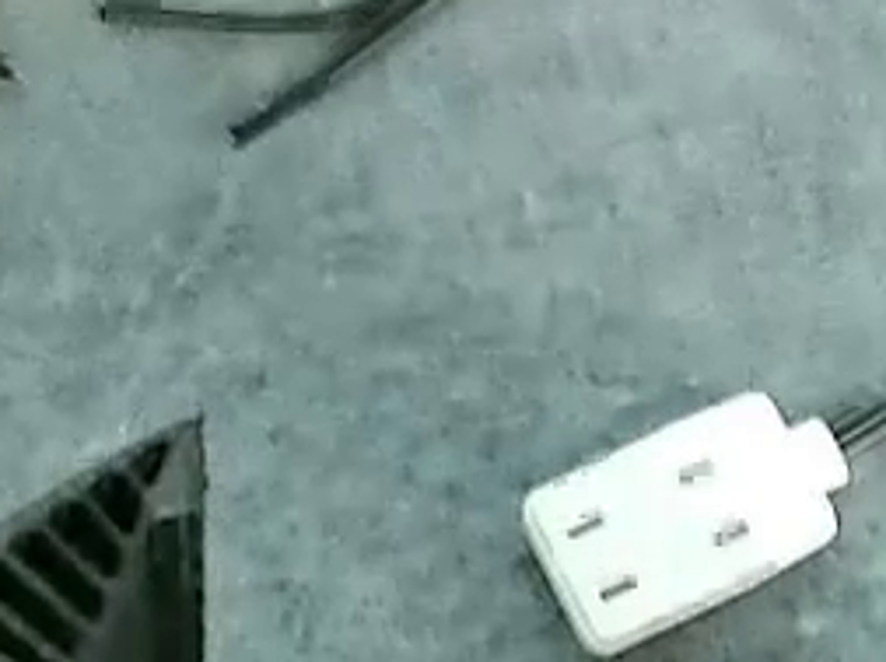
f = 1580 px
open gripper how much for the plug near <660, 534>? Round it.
around 3 centimeters
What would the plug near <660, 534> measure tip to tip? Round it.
around 6 centimeters
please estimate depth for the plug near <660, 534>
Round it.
around 27 centimeters
